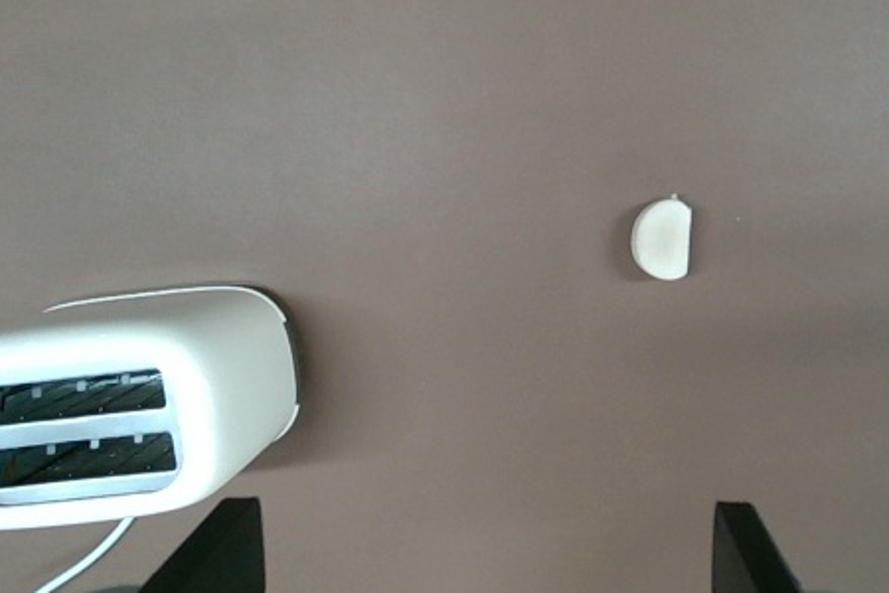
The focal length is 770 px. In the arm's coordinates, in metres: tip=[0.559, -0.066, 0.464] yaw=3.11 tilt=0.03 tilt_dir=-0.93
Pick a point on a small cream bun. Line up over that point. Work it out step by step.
Small cream bun: at (662, 240)
Going straight down, the gripper lands at: (536, 298)
Error right in the picture ~ 0.100 m
Error up in the picture ~ 0.046 m
Picture right, in the arm's axes = (cos(yaw), sin(yaw)) = (cos(3.11), sin(3.11)) = (-1.000, 0.032)
Picture up, in the arm's axes = (-sin(yaw), cos(yaw)) = (-0.032, -1.000)
Move = error right * picture right + error up * picture up = 0.100 * (-1.000, 0.032) + 0.046 * (-0.032, -1.000) = (-0.101, -0.043) m
New position = tip + move = (0.559, -0.066) + (-0.101, -0.043) = (0.458, -0.109) m
Distance to move = sqrt((-0.101)**2 + (-0.043)**2) = 0.110 m
Already lined up (within 0.02 m)? 0.110 >= 0.02, so no
